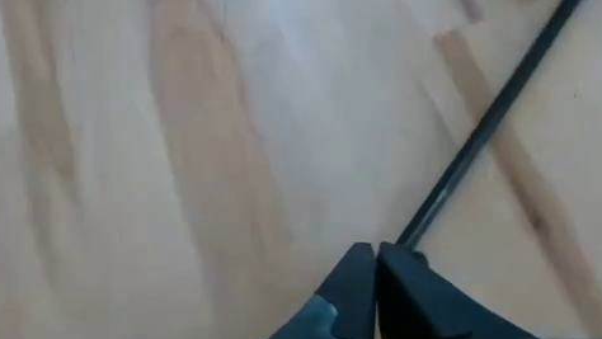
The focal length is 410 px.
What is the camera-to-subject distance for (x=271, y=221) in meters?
0.10

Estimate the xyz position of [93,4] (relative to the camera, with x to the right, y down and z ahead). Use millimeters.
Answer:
(-58, -46, 123)

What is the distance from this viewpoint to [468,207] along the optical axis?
0.09 metres

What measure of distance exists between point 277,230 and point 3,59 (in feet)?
0.30

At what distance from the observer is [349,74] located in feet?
0.35

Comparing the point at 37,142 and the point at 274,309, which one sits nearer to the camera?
the point at 274,309

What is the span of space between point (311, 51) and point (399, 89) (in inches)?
0.98

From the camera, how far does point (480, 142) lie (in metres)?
0.10

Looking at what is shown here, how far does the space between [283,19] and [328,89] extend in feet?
0.08

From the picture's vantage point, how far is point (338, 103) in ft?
0.34

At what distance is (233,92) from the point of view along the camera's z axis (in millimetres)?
107

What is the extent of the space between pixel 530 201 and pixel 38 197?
0.389 ft

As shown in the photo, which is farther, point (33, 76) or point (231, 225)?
point (33, 76)

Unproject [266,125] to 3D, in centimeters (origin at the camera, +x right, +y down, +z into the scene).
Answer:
(-0.8, -1.1, 10.3)

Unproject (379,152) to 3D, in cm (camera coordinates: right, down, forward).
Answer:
(1.9, -0.4, 9.8)

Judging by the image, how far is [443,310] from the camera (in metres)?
0.06

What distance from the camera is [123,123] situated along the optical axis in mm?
111

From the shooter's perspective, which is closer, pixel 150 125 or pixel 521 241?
pixel 521 241

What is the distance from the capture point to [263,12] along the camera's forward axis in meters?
0.11

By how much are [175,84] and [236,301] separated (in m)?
0.06

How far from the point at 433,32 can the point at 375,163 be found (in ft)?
0.13
